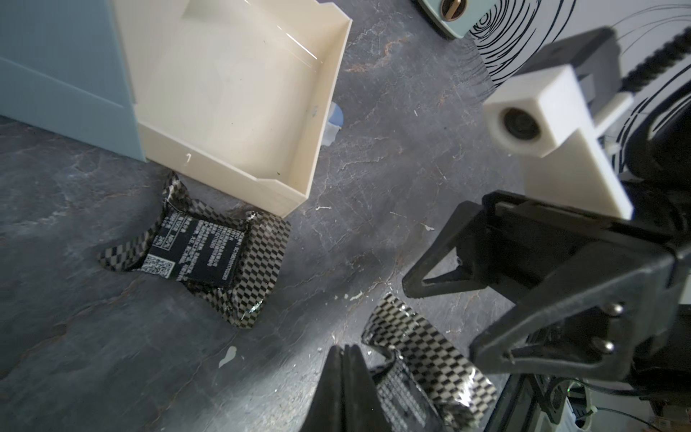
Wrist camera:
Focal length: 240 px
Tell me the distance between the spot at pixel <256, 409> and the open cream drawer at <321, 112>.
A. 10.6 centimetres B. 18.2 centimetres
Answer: B
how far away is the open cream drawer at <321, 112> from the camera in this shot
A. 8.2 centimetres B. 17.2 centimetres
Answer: B
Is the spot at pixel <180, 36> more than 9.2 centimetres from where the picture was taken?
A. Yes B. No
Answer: A
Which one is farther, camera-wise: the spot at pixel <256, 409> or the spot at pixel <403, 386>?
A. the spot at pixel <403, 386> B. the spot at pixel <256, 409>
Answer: B
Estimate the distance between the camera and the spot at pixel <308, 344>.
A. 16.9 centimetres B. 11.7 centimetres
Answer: A
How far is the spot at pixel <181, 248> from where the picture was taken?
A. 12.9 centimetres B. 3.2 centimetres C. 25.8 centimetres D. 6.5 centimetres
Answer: A
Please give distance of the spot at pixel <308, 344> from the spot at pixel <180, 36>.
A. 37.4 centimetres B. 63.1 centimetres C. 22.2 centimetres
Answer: C
